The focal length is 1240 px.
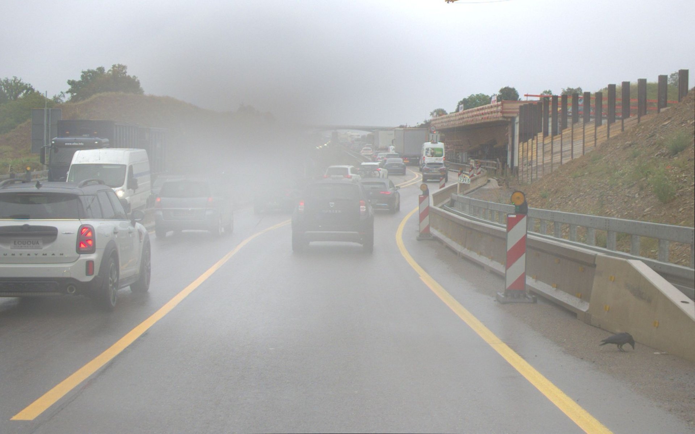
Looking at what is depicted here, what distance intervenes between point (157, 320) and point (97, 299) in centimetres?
72

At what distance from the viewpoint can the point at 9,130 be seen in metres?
13.9

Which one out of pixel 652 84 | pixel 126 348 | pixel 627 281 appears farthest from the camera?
pixel 652 84

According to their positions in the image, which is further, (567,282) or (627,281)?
(567,282)

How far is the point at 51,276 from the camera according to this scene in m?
13.9

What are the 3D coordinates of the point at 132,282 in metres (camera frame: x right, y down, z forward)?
(-2.43, 0.79, 14.18)

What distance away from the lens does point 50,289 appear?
1395 cm

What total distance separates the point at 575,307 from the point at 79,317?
6.51 m

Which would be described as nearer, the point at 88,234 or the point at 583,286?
the point at 88,234

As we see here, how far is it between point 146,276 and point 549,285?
5570 millimetres

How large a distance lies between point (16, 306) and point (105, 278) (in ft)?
3.56

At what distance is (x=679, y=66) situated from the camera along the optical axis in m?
16.2

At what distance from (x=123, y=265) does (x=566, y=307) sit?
5921 mm

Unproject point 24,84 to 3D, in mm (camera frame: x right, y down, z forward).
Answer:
(-3624, -1445, 14026)

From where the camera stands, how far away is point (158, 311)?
14544mm

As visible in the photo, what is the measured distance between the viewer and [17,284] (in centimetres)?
1380

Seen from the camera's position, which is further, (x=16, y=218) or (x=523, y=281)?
(x=523, y=281)

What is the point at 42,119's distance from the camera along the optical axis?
13.9 meters

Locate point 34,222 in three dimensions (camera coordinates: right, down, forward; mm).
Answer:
(-3531, 117, 14101)

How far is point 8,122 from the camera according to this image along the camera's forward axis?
45.7 feet

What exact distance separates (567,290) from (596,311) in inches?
88.8

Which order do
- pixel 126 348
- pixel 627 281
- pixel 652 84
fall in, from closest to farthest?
pixel 126 348
pixel 627 281
pixel 652 84

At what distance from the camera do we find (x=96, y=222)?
14082 mm
